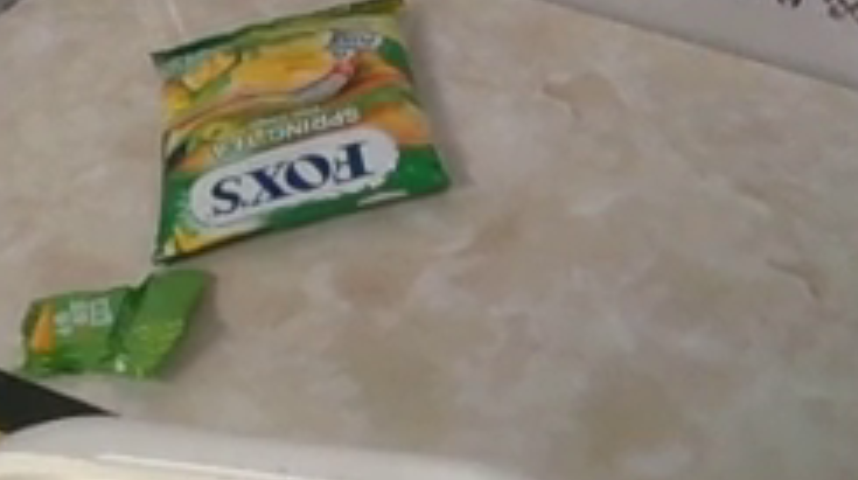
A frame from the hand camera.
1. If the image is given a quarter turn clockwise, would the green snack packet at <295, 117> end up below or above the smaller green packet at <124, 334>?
Below
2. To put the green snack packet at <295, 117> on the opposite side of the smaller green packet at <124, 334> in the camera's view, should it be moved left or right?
Left
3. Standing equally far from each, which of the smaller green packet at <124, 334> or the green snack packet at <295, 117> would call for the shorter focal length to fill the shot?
The green snack packet
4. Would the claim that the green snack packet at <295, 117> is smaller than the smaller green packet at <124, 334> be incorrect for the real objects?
Yes
